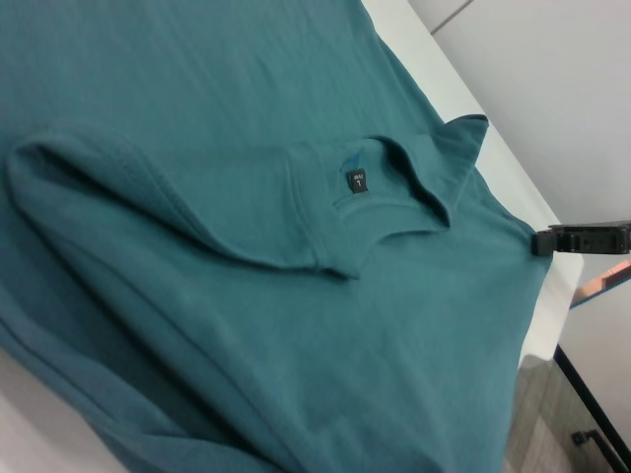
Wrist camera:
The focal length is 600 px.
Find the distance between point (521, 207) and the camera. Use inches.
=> It's 28.0 inches away.
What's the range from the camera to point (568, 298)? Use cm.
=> 64.7 centimetres from the camera.
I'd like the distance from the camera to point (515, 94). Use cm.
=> Approximately 87.2 centimetres.
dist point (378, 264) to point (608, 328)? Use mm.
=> Looks like 2672 millimetres.
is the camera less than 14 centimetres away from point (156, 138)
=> no
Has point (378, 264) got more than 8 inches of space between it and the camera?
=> yes
